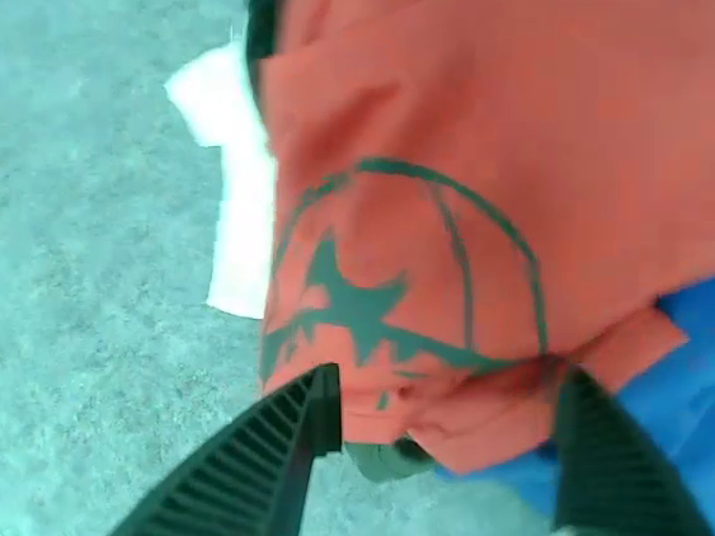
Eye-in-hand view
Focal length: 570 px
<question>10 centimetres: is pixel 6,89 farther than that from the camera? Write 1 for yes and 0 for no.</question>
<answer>1</answer>
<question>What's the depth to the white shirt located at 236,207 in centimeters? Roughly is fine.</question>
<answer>About 27 centimetres.</answer>
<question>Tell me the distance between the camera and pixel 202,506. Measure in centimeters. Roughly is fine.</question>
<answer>About 9 centimetres.</answer>
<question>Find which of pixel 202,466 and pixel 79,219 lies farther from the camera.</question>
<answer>Pixel 79,219.</answer>
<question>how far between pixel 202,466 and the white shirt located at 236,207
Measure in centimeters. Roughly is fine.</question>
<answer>About 19 centimetres.</answer>
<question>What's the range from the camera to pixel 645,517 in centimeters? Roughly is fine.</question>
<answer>About 8 centimetres.</answer>
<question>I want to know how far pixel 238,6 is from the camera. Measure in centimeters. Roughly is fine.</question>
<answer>About 28 centimetres.</answer>
